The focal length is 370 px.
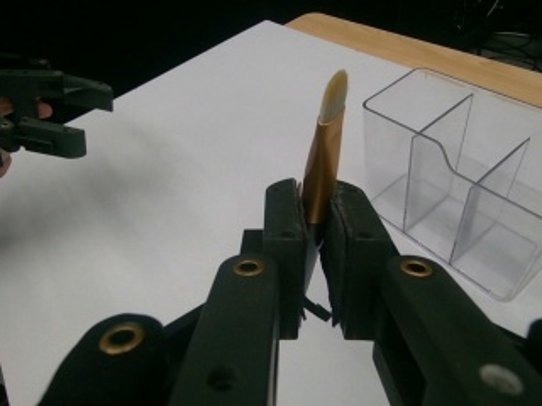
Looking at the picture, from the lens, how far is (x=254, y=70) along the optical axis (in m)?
0.505

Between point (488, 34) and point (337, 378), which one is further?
point (488, 34)

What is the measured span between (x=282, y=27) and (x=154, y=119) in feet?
0.857

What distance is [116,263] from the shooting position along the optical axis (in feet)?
1.055

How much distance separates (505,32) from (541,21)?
0.186 meters

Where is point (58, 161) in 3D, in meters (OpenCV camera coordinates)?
(-0.253, -0.050, 0.442)

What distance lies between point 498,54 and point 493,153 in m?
1.707

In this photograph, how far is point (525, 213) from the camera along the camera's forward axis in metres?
0.178

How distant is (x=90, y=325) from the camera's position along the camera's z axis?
11.19 inches

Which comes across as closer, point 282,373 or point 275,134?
point 282,373

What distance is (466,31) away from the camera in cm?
154.9

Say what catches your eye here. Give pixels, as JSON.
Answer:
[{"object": "stick", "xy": [326, 156]}, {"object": "organizer", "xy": [488, 180]}]

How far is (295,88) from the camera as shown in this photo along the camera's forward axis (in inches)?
17.86

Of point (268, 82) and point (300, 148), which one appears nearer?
point (300, 148)

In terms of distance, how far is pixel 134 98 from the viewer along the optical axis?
511 millimetres

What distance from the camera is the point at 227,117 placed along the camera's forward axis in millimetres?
440

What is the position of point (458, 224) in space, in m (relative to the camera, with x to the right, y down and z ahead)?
(0.116, 0.013, 0.223)

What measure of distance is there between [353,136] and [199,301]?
22.1 centimetres
